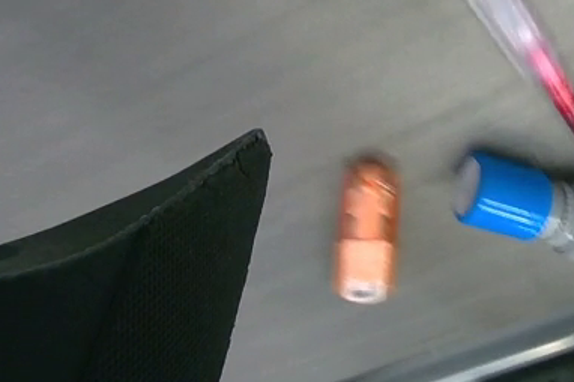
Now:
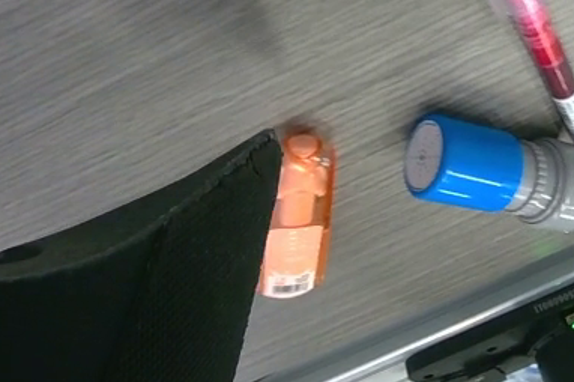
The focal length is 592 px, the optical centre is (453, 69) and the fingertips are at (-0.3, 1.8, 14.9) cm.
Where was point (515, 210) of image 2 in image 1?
[547, 239]
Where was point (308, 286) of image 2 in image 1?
[379, 294]
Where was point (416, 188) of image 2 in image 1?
[460, 214]
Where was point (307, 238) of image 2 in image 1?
[376, 251]
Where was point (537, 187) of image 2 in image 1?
[564, 219]
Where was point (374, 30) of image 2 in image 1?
[426, 84]
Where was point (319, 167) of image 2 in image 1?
[383, 190]
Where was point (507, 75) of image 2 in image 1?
[540, 123]
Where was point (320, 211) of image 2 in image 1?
[386, 229]
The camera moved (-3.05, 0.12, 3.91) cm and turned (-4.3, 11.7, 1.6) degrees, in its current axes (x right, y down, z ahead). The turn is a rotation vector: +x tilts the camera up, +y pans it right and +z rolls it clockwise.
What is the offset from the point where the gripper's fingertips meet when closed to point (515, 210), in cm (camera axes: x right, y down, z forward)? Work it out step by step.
In image 1: (547, 239)
Lens distortion: small
With the camera's turn undone = (547, 239) rotated by (4.3, -11.7, -1.6) degrees = (429, 189)
Parallax in x = 429 - 515 = -86 px
Pixels from centre = 429 - 453 = -24 px
Depth = (focal length * move right - pixels from centre * move ahead) / parallax = (592 * (-3.05) - (-24) * 3.91) / (-86) = (-1805.6 - (-93.84)) / (-86) = -1711.76 / (-86) = 19.9 cm
Right of the camera = (x - centre x) * depth / focal length = (515 - 453) * 19.9 / 592 = 2.1 cm
Down from the camera = (y - centre y) * depth / focal length = (210 - 69) * 19.9 / 592 = 4.7 cm
Offset = (right, down, depth) - fingertips = (2.1, 4.7, 19.9) - (-0.3, 1.8, 14.9) = (2.4, 2.9, 5.0) cm
Is that point where the fingertips would close? no
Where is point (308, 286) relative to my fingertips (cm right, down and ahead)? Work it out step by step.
In image 1: (379, 294)
Lens distortion: small
With the camera's turn undone = (379, 294) rotated by (4.3, -11.7, -1.6) degrees = (261, 257)
Parallax in x = 261 - 308 = -47 px
Pixels from centre = 261 - 453 = -192 px
Depth = (focal length * move right - pixels from centre * move ahead) / parallax = (592 * (-3.05) - (-192) * 3.91) / (-47) = (-1805.6 - (-750.72)) / (-47) = -1054.88 / (-47) = 22.4 cm
Right of the camera = (x - centre x) * depth / focal length = (308 - 453) * 22.4 / 592 = -5.5 cm
Down from the camera = (y - centre y) * depth / focal length = (286 - 69) * 22.4 / 592 = 8.2 cm
Offset = (right, down, depth) - fingertips = (-5.5, 8.2, 22.4) - (-0.3, 1.8, 14.9) = (-5.2, 6.4, 7.5) cm
Is that point where the fingertips would close? no
